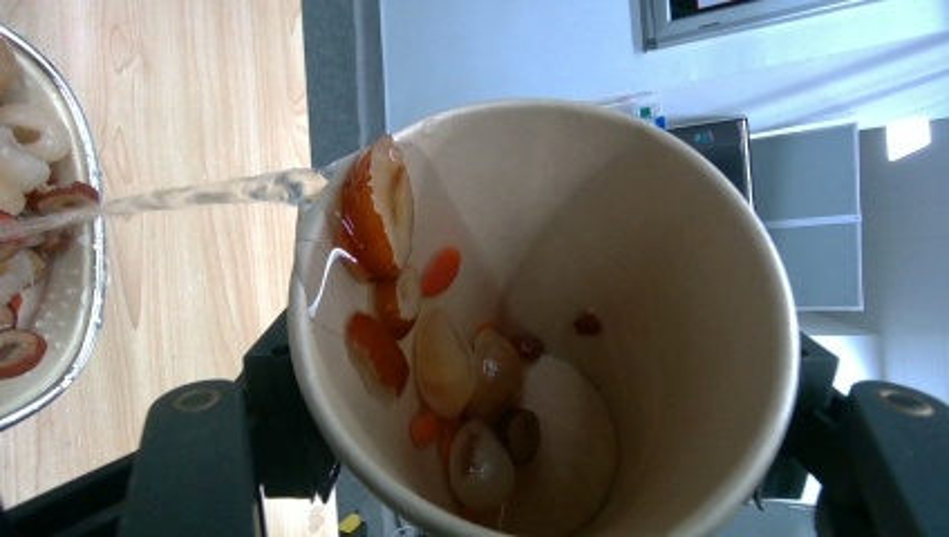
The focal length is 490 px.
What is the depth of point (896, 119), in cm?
166.5
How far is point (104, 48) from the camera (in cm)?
31.5
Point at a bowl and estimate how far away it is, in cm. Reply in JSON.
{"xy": [605, 231], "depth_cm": 10.5}
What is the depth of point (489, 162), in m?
0.096
